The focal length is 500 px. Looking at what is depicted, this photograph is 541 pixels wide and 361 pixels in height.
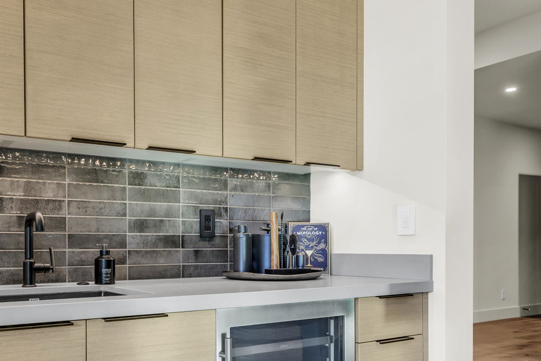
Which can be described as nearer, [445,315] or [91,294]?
[91,294]

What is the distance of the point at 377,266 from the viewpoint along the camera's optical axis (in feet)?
7.99

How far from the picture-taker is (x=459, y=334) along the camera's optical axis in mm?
2248

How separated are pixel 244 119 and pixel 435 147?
79cm

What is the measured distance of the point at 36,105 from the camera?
1.62 metres

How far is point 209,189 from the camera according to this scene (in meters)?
2.45

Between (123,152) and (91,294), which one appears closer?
(91,294)

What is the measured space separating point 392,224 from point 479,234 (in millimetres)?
5746

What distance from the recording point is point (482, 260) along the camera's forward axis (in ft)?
25.5

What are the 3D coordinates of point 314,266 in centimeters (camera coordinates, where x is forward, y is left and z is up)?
(263, -21, -45)

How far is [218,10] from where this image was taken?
2163 mm

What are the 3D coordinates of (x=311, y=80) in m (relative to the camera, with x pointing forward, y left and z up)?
(2.49, -0.16, 0.44)

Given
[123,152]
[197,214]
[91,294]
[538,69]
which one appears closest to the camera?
[91,294]

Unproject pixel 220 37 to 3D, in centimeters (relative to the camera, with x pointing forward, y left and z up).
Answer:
(216, 22, 57)

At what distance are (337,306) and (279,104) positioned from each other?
0.92 meters

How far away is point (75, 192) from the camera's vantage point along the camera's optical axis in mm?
1986

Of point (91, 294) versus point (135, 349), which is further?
point (91, 294)

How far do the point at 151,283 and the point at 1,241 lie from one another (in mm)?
633

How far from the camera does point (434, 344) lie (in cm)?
222

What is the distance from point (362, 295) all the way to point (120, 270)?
0.99 metres

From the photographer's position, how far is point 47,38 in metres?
1.67

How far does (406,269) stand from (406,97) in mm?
758

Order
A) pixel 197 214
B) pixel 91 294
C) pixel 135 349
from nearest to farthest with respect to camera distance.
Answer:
pixel 135 349 < pixel 91 294 < pixel 197 214
